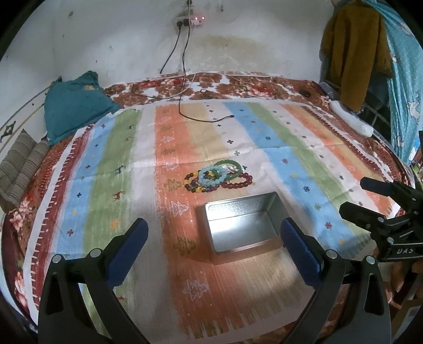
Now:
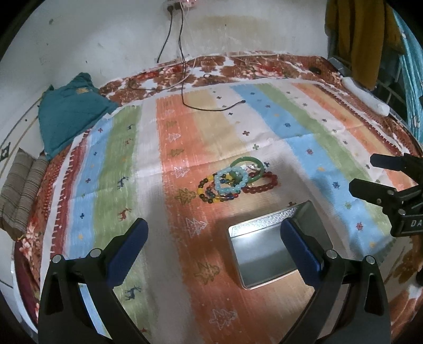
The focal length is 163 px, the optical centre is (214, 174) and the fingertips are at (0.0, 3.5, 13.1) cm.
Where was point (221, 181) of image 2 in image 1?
[204, 176]
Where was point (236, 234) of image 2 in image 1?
[213, 217]
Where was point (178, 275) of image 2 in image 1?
[159, 245]
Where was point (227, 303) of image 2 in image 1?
[200, 276]
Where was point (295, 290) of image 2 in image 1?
[263, 270]
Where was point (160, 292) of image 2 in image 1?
[141, 262]
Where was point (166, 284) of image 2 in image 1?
[148, 253]
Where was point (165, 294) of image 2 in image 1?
[145, 262]
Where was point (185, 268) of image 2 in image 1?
[166, 239]
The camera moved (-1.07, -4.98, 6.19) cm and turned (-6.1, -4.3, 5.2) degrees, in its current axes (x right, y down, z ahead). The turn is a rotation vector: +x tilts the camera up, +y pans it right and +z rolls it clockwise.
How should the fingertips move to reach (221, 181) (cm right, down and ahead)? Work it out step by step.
Match in image 1: (204, 176)
Lens distortion: small
Without the rotation = (204, 176) rotated by (6.1, 4.3, -5.2) degrees = (216, 159)
Shift in y = 159 − 181 = -22 px
Pixels from centre = 159 − 174 = -15 px
Depth = (focal length × move down − pixels from centre × move ahead) / shift = (163 × (-4.98) − (-15) × 6.19) / (-22) = (-811.74 − (-92.85)) / (-22) = -718.89 / (-22) = 32.7 cm
Right of the camera = (x − centre x) × depth / focal length = (221 − 214) × 32.7 / 163 = 1.4 cm
Down from the camera = (y − centre y) × depth / focal length = (181 − 174) × 32.7 / 163 = 1.4 cm
From the fingertips = (right, down, depth) − fingertips = (1.4, 1.4, 32.7) − (0.0, 3.5, 13.1) = (1.4, -2.1, 19.6) cm
Would the fingertips close on that exact spot? no
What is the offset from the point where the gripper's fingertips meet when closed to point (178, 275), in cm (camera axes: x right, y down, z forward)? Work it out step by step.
Match in image 1: (159, 245)
Lens distortion: too large to triangulate
Estimated depth ≈ 21.3 cm
Right of the camera ≈ -5.6 cm
Down from the camera ≈ 15.7 cm
From the fingertips = (right, down, depth) − fingertips = (-5.6, 15.7, 21.3) − (0.0, 3.5, 13.1) = (-5.6, 12.2, 8.2) cm
Would the fingertips close on that exact spot? no
